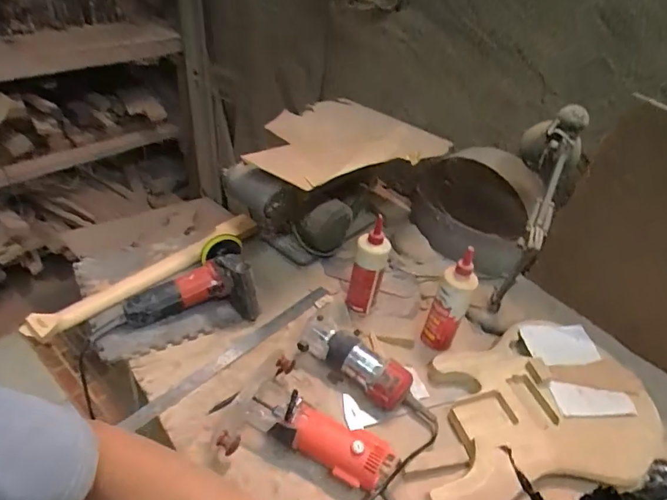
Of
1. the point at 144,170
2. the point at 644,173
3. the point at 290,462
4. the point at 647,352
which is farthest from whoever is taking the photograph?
the point at 144,170

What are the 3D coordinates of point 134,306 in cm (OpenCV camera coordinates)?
(-36.5, 10.4, 84.1)

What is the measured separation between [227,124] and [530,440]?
152.0cm

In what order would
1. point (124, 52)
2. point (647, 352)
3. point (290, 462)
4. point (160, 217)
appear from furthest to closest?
point (160, 217), point (124, 52), point (647, 352), point (290, 462)

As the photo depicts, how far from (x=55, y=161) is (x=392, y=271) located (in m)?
1.119

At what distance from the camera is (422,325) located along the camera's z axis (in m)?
0.976

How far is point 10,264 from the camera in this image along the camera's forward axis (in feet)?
5.292

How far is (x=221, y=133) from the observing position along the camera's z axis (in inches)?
73.19

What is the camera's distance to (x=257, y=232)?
112.1 cm

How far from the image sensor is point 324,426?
0.711 meters

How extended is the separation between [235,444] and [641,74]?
1.016 meters

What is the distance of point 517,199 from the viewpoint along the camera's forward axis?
1.283 meters

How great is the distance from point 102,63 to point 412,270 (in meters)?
1.069

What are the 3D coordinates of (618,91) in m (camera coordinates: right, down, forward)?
(0.595, -0.330, 0.957)

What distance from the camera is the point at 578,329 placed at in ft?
3.243

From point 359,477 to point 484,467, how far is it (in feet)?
0.689

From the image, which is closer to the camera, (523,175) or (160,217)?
(523,175)

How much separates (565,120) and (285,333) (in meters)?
0.676

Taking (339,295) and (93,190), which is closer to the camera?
(339,295)

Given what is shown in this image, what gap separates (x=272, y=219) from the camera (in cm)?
111.5

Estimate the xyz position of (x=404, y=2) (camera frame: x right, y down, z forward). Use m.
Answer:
(0.205, -0.717, 1.328)

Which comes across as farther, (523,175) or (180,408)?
(523,175)

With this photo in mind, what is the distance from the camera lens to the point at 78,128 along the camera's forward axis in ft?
5.277
